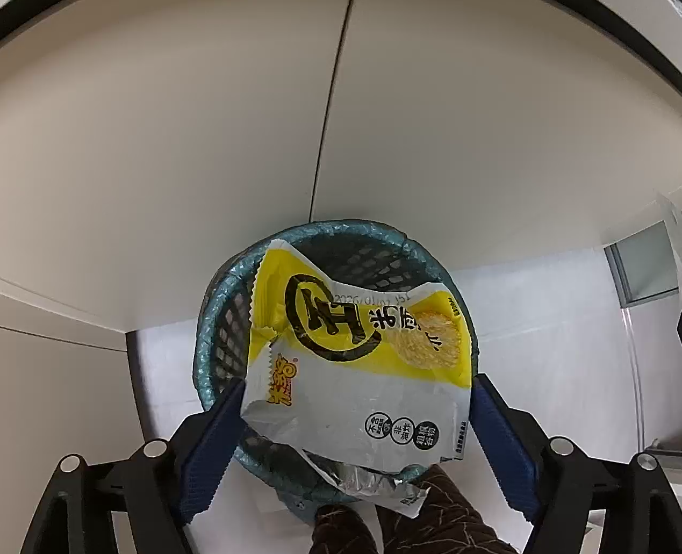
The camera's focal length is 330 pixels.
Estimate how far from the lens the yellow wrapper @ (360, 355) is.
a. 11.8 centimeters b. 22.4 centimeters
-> a
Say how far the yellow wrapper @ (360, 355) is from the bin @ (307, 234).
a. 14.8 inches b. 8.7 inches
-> b
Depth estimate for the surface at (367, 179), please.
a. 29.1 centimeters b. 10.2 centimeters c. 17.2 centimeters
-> a
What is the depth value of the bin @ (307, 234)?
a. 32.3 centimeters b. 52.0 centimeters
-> a
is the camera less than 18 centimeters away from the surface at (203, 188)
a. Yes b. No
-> b
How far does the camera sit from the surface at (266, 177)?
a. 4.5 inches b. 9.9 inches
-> b
